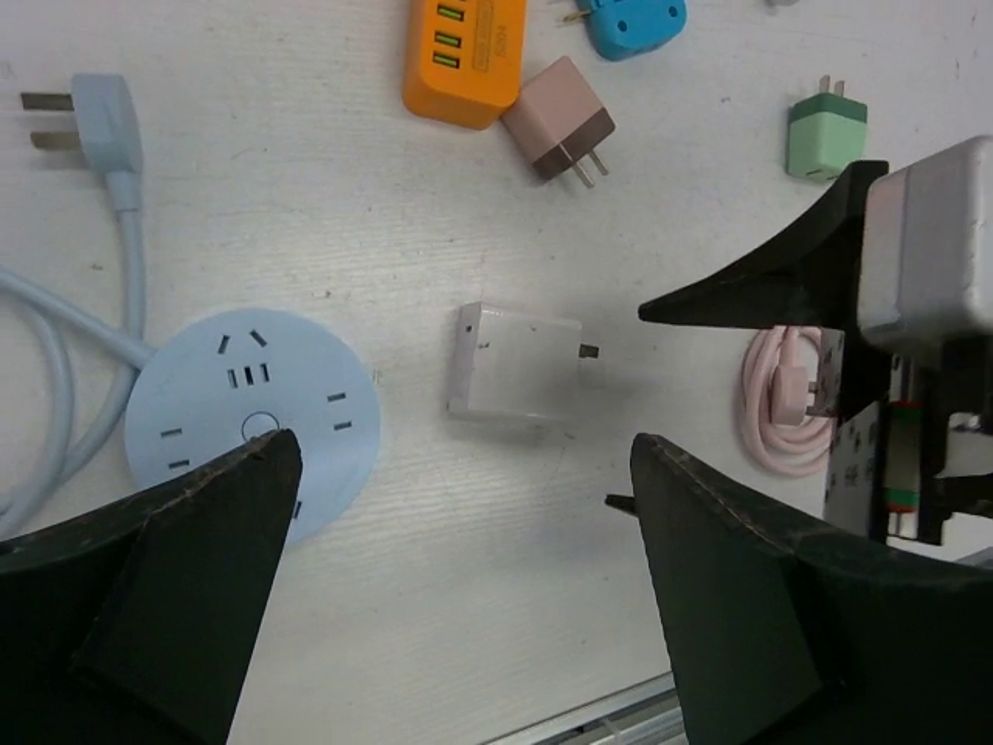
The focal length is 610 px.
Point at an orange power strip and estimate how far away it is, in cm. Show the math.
Location: (467, 42)
Edge pixels: (407, 56), (520, 66)
Size in the image = sqrt((520 - 407)^2 + (66 - 56)^2) = 113 px
Physical size: about 5.3 cm
Distance = focal length * physical size / size in the image = 610 * 5.3 / 113 = 28.6 cm
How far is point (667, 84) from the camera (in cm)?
35.3
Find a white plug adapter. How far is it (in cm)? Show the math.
Location: (515, 365)
Edge pixels: (454, 358), (577, 373)
Size in the image = sqrt((577 - 454)^2 + (373 - 358)^2) = 124 px
Physical size: about 6.2 cm
Distance = focal length * physical size / size in the image = 610 * 6.2 / 124 = 30.5 cm
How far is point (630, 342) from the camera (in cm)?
35.0
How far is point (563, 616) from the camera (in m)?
0.340
